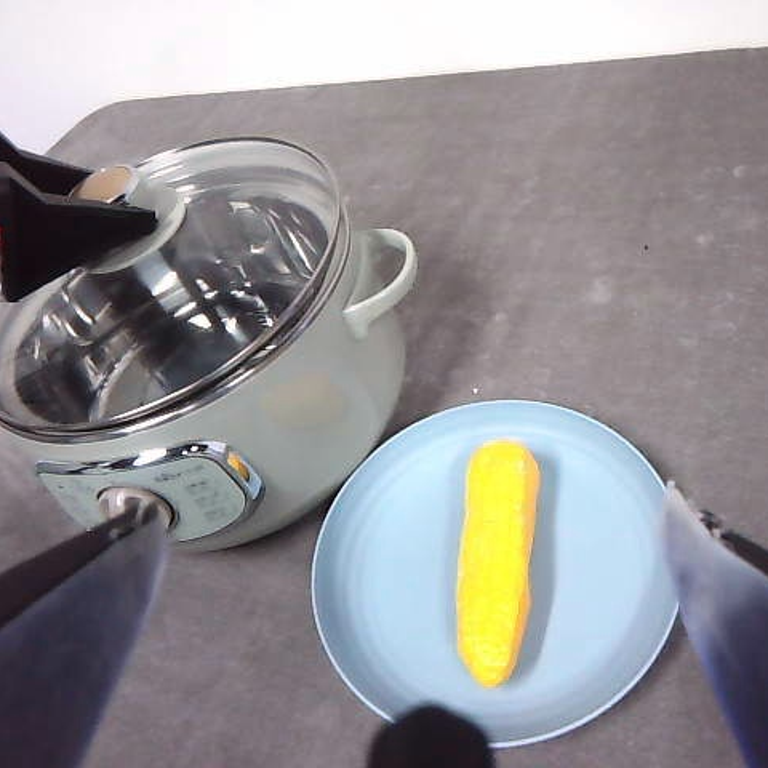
> With view-space z negative in front of the camera, would the corn or the lid have a z of smaller magnitude? Answer the lid or the corn. Format: JSON
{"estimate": "the corn"}
> In the camera image, which way does the gripper travel when it goes straight from the lid over to the corn: left or right? Format: JSON
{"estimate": "right"}
> If a laser pointer held at the corn put its dot on the lid, in which direction across the image was it shining, left or right? Format: JSON
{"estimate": "left"}
> If the lid and the corn were lined up directly in front of the lens without changing how far each is from it, which would be at least partly hidden, the corn or the lid? Format: JSON
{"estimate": "the lid"}
